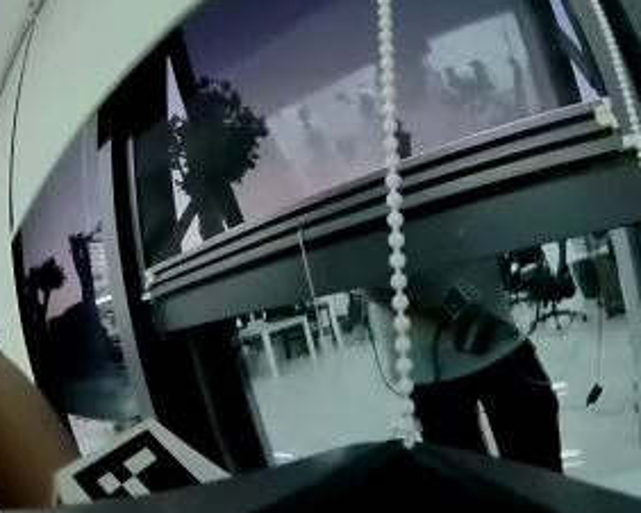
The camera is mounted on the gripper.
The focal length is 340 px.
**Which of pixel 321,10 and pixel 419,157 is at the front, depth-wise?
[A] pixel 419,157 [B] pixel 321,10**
[A] pixel 419,157

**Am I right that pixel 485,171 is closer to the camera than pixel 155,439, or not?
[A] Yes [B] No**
[B] No

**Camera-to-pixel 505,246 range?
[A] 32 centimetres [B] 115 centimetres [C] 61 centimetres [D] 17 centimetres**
[A] 32 centimetres

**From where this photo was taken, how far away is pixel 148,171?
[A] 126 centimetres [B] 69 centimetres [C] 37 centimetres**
[B] 69 centimetres

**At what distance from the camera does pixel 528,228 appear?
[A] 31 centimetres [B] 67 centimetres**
[A] 31 centimetres

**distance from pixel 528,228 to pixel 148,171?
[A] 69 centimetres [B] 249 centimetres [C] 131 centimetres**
[A] 69 centimetres

